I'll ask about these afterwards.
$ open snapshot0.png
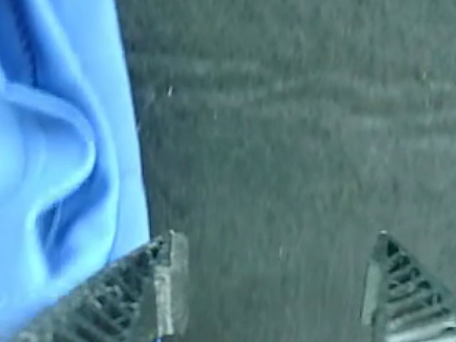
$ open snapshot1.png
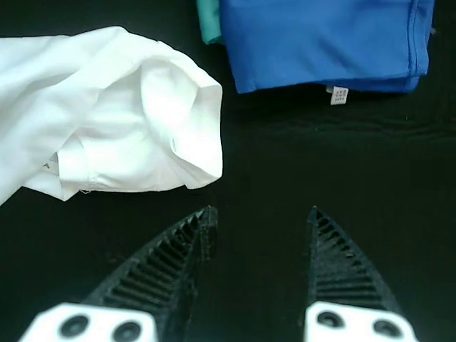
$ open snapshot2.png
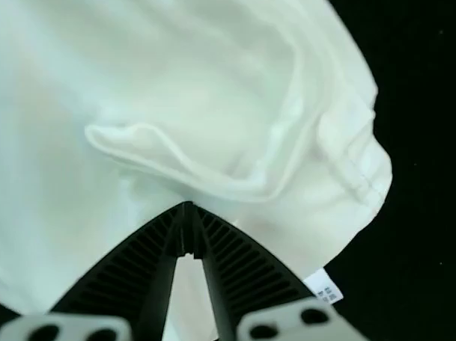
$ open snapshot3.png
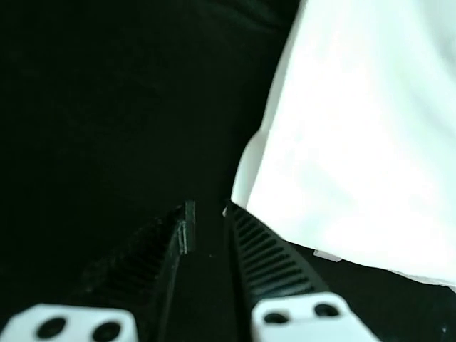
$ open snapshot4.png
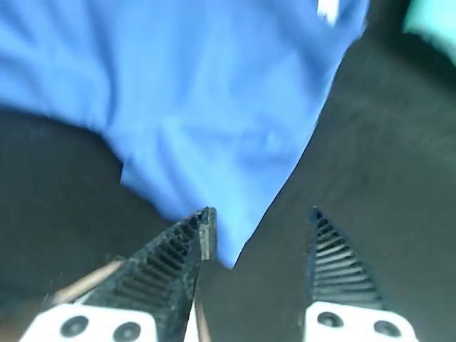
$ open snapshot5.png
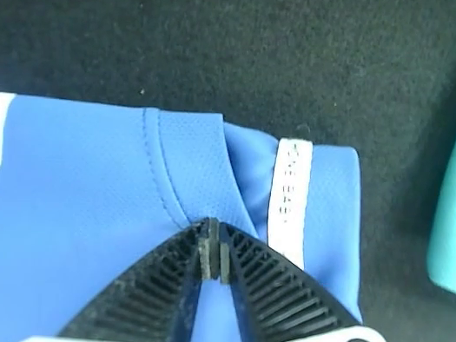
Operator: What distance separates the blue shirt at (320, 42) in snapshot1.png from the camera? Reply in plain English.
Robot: Along the camera's viewing axis, the blue shirt at (320, 42) in snapshot1.png is 0.239 metres out.
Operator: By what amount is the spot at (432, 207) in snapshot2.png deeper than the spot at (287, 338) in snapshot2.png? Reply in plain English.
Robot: Relative to the spot at (287, 338) in snapshot2.png, the spot at (432, 207) in snapshot2.png is further back by 0.076 metres.
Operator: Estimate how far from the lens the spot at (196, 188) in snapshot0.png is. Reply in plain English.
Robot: The depth of the spot at (196, 188) in snapshot0.png is 0.159 metres.
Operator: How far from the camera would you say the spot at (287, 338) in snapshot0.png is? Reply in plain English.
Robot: The camera is separated from the spot at (287, 338) in snapshot0.png by 0.163 metres.
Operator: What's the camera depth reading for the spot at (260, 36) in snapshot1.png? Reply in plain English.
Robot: The spot at (260, 36) in snapshot1.png has a depth from the camera of 0.234 metres.
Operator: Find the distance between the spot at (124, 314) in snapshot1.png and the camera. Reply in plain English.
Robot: Seen from the camera, the spot at (124, 314) in snapshot1.png lies at a depth of 0.076 metres.
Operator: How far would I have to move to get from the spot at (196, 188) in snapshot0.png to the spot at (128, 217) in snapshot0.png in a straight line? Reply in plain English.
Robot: Measured in 3D, the distance from the spot at (196, 188) in snapshot0.png to the spot at (128, 217) in snapshot0.png is 0.021 metres.
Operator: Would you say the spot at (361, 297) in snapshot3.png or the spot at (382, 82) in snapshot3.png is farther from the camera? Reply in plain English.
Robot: Seen from the camera, of the spot at (361, 297) in snapshot3.png and the spot at (382, 82) in snapshot3.png the further one is the spot at (361, 297) in snapshot3.png.
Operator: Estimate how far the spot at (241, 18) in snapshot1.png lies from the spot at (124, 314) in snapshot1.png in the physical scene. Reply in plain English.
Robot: The vector from the spot at (124, 314) in snapshot1.png to the spot at (241, 18) in snapshot1.png has a length of 0.215 metres.
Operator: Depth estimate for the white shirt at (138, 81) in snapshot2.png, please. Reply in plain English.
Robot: The range from the camera to the white shirt at (138, 81) in snapshot2.png is 0.133 metres.
